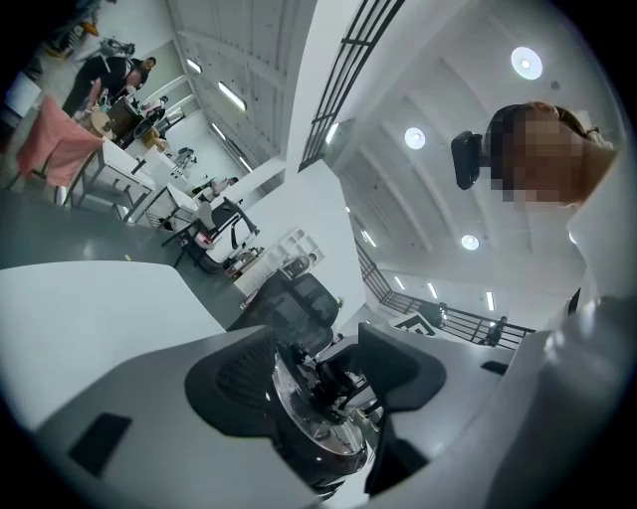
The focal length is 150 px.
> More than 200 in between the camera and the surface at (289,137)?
no
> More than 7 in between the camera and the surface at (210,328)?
yes
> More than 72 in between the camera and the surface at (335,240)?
yes
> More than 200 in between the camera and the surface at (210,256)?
no
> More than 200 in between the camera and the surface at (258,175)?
no
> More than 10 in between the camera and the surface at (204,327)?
yes
